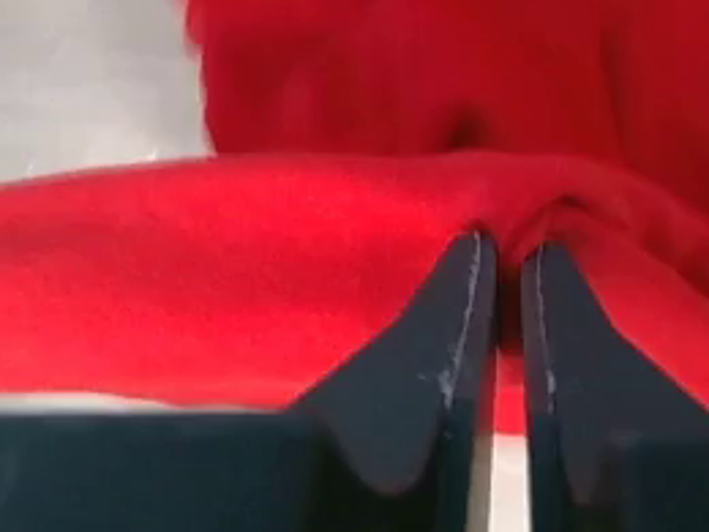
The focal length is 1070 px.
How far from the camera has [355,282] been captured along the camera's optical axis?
6.91 inches

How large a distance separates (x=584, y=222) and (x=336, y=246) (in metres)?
0.041

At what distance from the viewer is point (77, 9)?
43.4 cm

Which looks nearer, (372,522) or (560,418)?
(372,522)

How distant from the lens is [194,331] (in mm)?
197

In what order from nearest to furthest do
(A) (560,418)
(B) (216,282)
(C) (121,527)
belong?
(C) (121,527) → (A) (560,418) → (B) (216,282)

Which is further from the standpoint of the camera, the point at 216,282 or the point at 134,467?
the point at 216,282

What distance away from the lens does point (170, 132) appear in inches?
16.73

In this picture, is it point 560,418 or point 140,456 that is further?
point 560,418

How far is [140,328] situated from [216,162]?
3.3 cm

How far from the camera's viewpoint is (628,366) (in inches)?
3.72

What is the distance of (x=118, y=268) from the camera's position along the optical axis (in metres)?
0.205

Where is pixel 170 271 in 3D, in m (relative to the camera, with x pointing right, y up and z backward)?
(-0.032, 0.000, -0.198)

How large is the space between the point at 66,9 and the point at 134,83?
0.144 feet

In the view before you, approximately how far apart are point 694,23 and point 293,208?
0.141 m

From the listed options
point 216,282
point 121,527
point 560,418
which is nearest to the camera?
point 121,527

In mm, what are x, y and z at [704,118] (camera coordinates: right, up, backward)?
(93, 39, -272)

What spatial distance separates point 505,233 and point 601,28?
15.3 cm

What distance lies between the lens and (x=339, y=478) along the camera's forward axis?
0.136ft

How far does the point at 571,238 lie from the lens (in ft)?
0.514

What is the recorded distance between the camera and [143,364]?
20.9 centimetres

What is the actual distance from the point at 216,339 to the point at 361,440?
0.383 feet

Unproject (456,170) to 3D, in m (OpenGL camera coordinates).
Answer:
(0.016, 0.015, -0.165)
